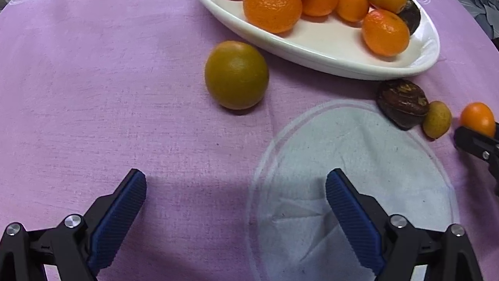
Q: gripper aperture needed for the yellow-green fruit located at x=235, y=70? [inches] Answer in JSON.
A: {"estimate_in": 1.4}
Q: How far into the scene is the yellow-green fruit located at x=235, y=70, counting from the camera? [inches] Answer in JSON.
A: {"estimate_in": 5.0}
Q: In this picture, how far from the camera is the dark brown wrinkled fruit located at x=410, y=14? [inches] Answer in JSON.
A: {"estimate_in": 6.7}
